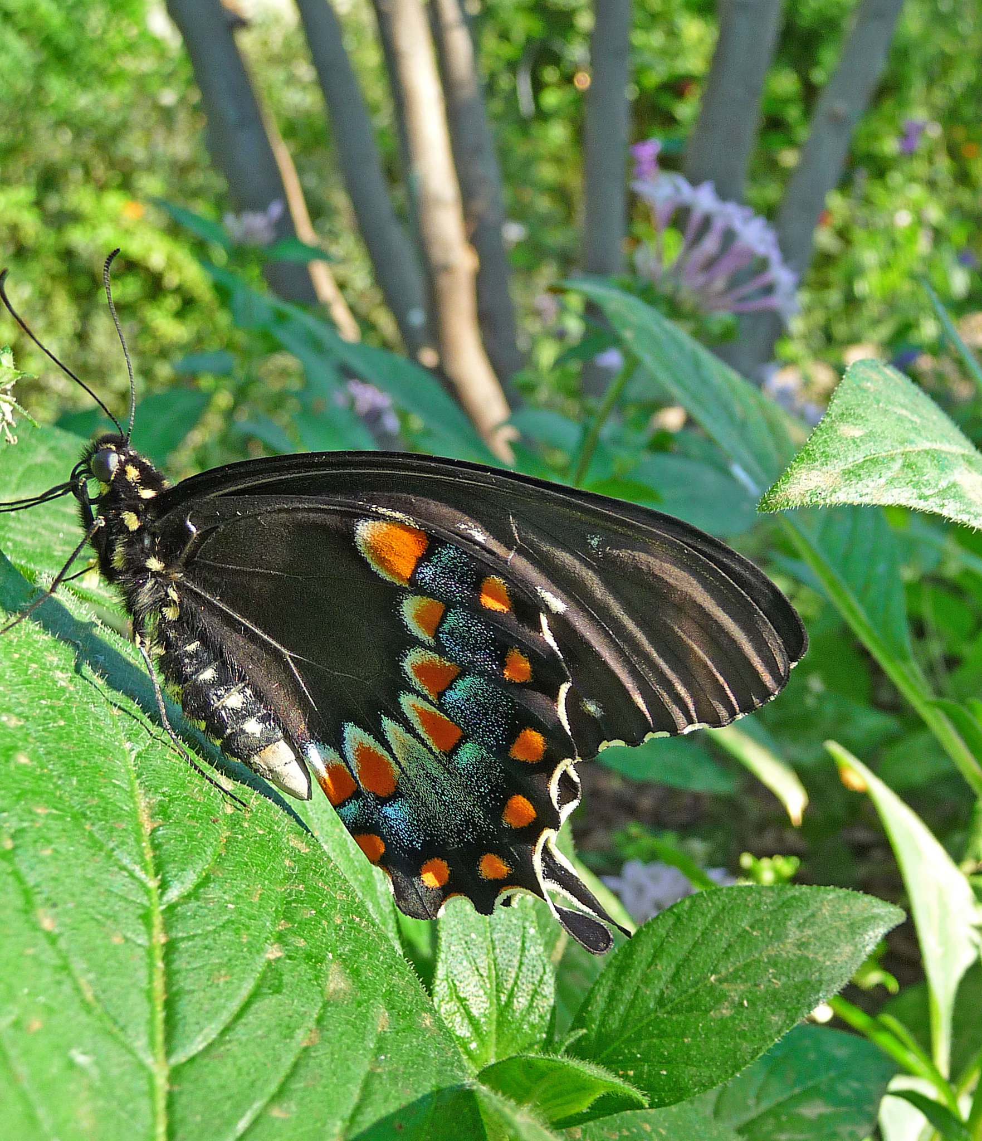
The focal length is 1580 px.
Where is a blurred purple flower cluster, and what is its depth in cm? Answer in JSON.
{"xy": [711, 244], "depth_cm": 25.8}
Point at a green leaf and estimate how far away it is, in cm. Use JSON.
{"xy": [722, 983], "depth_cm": 11.7}
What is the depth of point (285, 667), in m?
0.147
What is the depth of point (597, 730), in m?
0.140
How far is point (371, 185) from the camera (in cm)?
32.3
